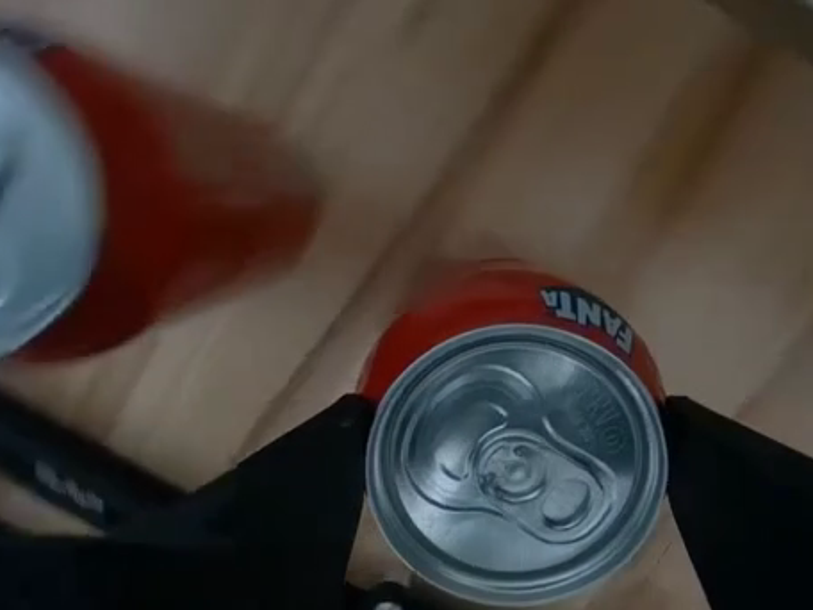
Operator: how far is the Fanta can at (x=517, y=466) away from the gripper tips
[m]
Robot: 0.009 m.
